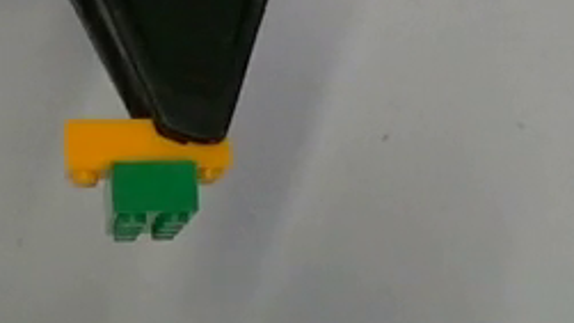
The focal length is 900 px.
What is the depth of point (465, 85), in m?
0.42
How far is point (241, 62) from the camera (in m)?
0.17
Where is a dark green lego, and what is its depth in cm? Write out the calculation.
Position in the image: (152, 195)
Endpoints: (110, 201), (197, 201)
Size in the image = 197 − 110 = 87 px
Physical size ≈ 1.6 cm
Depth = focal length × physical size / size in the image = 900 × 1.6 / 87 = 16.6 cm
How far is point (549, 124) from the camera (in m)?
0.43
